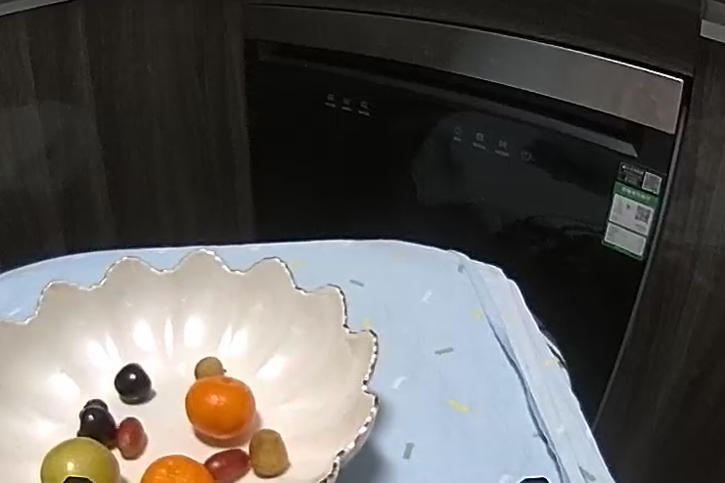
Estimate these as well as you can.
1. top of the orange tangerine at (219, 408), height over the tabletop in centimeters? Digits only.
3.9
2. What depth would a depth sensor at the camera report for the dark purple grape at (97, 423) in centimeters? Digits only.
37.4
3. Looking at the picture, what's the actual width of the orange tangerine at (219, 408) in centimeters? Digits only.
4.4
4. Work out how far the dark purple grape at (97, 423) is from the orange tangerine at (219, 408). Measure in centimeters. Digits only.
8.3
